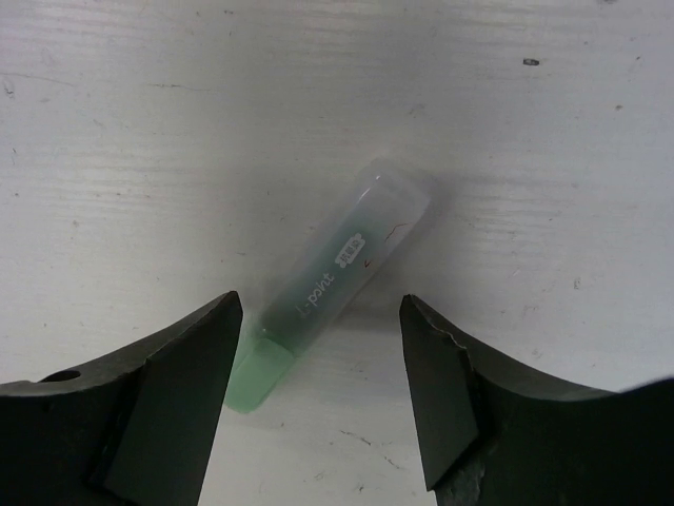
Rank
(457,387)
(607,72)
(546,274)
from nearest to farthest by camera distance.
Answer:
(457,387) → (607,72) → (546,274)

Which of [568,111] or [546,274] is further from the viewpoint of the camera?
[546,274]

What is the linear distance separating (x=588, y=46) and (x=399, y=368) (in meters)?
0.123

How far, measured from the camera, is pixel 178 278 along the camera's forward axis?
0.161 meters

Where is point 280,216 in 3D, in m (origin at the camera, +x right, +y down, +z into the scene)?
(-0.020, -0.015, 0.144)

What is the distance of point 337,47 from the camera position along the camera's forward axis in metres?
0.118

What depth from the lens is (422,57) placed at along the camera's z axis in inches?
4.55

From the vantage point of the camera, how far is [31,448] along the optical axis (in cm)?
5.3

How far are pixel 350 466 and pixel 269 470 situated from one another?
1.68 inches

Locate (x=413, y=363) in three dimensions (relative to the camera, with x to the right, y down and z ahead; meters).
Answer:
(0.024, 0.033, 0.131)

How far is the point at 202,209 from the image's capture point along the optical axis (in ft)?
0.481

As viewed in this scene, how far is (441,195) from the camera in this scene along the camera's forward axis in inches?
5.22

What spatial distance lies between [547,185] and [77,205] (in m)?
0.164

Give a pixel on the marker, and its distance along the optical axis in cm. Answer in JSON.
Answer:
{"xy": [332, 269], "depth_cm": 13.7}

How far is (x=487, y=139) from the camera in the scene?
123 millimetres

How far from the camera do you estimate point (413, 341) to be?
0.429 ft

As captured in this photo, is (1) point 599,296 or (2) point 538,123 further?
(1) point 599,296

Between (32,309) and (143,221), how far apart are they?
0.078 metres
